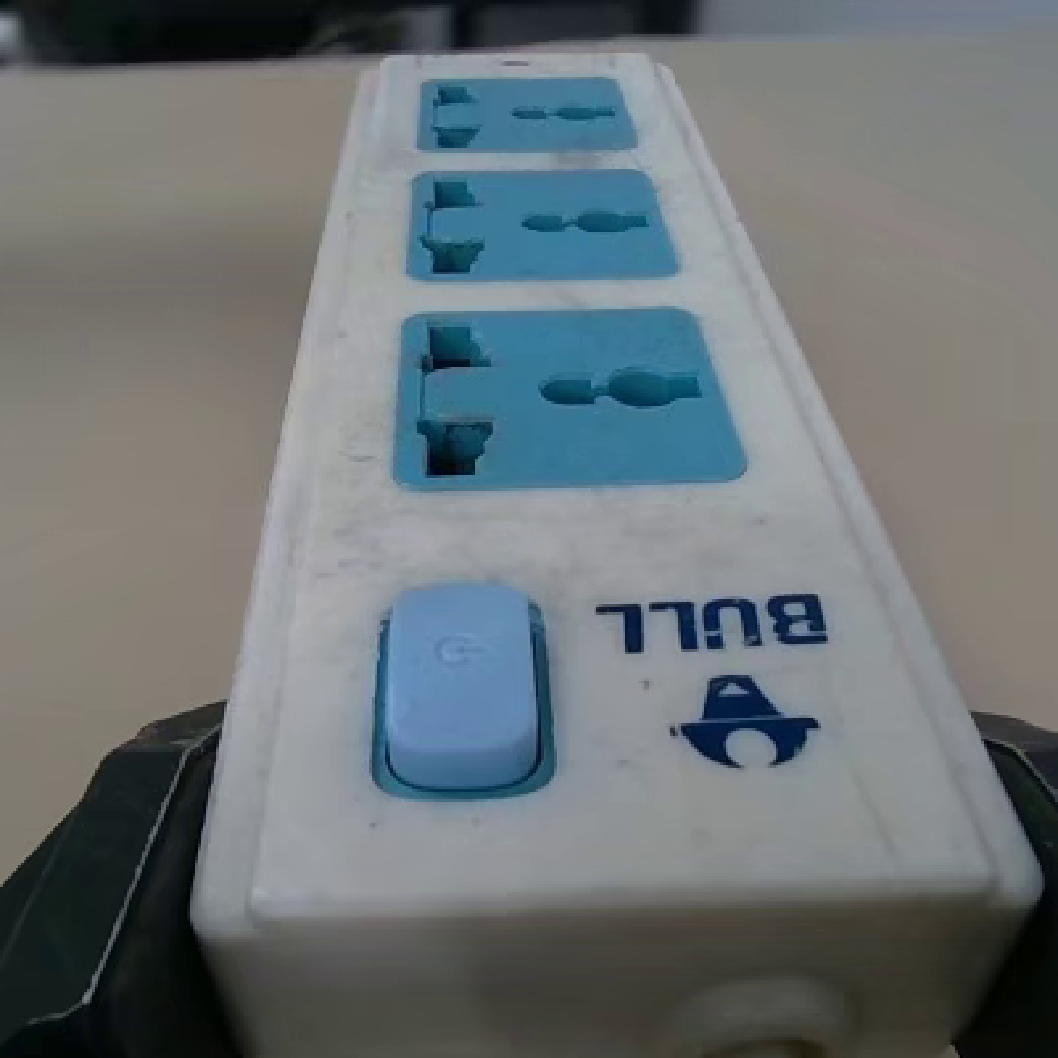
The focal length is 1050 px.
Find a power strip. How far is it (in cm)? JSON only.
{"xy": [608, 792], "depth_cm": 6.9}
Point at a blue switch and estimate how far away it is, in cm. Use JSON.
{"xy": [463, 718], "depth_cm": 6.9}
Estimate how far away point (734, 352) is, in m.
0.111
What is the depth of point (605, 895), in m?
0.064
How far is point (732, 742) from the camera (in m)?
0.071
